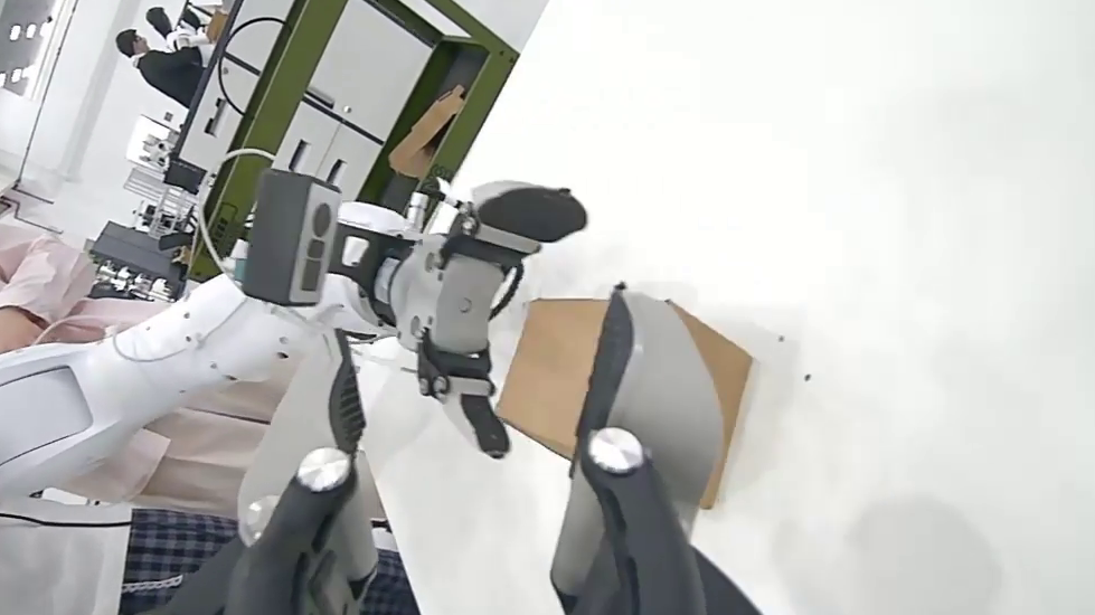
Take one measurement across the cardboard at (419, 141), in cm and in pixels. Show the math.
Actual size ≈ 18.7 cm
Endpoints: (403, 174), (444, 94)
Size in the image = √((444 - 403)² + (174 - 94)²) = 90 px
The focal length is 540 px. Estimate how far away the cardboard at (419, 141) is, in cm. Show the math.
Depth = focal length · actual size / size in the image = 540 · 18.7 / 90 = 112.2 cm
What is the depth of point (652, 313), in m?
0.103
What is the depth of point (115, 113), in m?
4.782
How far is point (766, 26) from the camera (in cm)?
31.9
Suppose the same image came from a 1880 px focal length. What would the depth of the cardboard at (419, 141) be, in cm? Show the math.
Depth = focal length · actual size / size in the image = 1880 · 18.7 / 90 = 390.6 cm
